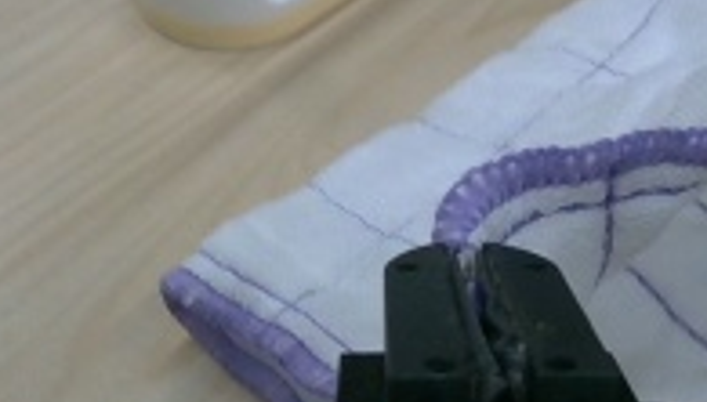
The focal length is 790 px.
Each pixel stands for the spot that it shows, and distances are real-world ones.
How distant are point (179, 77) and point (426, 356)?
19.5cm

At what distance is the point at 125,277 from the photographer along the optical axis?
8.08 inches

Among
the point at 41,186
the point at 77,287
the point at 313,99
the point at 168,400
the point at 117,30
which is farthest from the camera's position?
the point at 117,30

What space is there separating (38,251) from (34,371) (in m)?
0.04

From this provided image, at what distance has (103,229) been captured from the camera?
0.706ft

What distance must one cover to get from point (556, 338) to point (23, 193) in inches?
7.19

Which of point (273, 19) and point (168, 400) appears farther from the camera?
point (273, 19)

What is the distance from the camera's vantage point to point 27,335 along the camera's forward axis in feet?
0.64

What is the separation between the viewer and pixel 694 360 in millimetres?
185

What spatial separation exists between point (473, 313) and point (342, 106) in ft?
0.52

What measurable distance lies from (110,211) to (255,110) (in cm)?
5.4

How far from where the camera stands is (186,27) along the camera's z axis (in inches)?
10.19

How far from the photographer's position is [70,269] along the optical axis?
0.679 feet

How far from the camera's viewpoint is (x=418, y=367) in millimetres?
77

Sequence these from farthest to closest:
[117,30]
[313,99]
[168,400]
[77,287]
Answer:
[117,30] > [313,99] > [77,287] > [168,400]

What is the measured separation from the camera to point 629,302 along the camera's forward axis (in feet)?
0.63

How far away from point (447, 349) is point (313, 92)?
7.02 inches

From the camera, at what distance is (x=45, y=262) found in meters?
0.21

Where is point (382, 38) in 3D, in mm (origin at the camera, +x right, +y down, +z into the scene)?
(10, -54, 268)

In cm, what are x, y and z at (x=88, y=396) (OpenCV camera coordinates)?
(-6.1, 4.5, 18.3)

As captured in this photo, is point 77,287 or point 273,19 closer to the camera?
point 77,287

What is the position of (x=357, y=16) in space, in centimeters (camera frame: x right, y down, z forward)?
(0.2, -6.3, 27.6)
